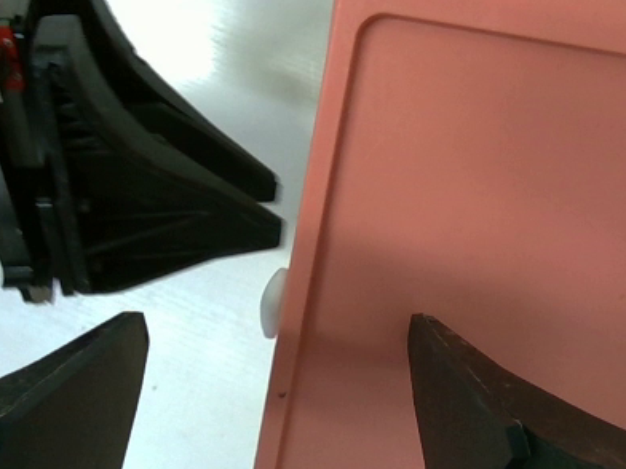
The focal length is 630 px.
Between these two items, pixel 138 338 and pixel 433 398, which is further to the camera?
pixel 138 338

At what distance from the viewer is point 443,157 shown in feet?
0.47

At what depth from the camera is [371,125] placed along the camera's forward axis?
0.471 ft

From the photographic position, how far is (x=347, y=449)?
161 mm

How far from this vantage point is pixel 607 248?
14.3 cm

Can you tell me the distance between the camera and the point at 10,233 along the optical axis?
19.2cm

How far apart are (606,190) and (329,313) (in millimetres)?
69

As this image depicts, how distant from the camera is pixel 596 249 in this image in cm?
14.4

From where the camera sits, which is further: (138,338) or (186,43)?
(186,43)

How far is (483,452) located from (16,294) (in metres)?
0.38

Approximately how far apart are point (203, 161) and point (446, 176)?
13.2 cm

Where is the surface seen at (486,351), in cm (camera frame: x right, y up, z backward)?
(4.2, -2.8, -15.1)

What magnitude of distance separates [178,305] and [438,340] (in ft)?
0.94

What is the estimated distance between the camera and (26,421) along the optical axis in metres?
0.09

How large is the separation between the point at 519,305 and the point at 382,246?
3.5 centimetres

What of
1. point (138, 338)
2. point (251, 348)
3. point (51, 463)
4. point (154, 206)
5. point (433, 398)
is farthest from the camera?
point (251, 348)

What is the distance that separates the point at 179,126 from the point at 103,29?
4.5cm

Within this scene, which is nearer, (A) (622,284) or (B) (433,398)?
(B) (433,398)

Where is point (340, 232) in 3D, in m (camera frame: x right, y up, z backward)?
(0.007, 0.001, -0.149)

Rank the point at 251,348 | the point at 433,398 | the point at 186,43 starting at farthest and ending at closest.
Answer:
the point at 251,348 > the point at 186,43 > the point at 433,398

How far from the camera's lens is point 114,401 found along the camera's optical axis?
0.12 metres

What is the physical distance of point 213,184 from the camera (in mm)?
217

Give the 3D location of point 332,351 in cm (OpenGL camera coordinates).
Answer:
(0.5, -2.9, -15.6)
